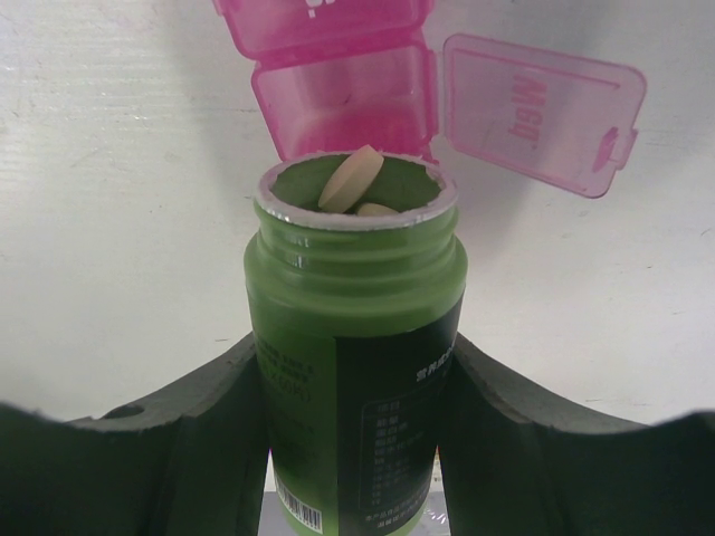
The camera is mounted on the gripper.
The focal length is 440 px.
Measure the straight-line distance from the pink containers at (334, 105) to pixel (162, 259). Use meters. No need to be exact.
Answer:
0.11
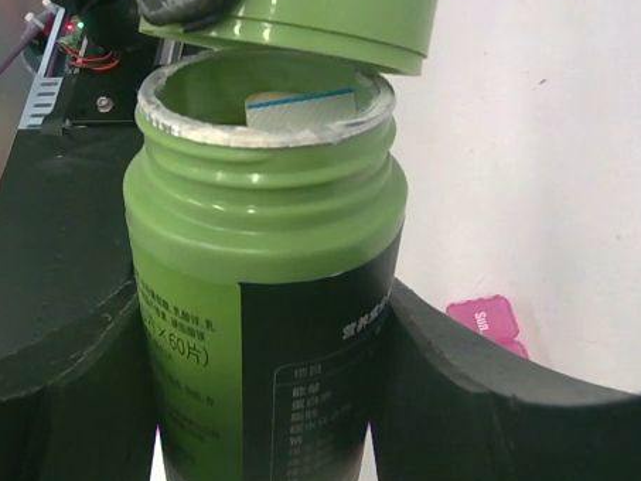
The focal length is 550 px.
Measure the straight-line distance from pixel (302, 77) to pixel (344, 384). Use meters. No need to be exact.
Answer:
0.06
